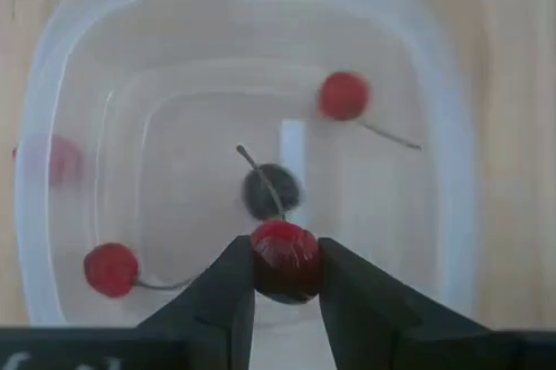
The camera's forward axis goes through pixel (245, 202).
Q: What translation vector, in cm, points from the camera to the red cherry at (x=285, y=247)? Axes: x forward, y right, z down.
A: (10.2, 1.1, 1.3)
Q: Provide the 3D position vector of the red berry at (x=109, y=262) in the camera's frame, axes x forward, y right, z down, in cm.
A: (15.2, -5.7, 2.5)
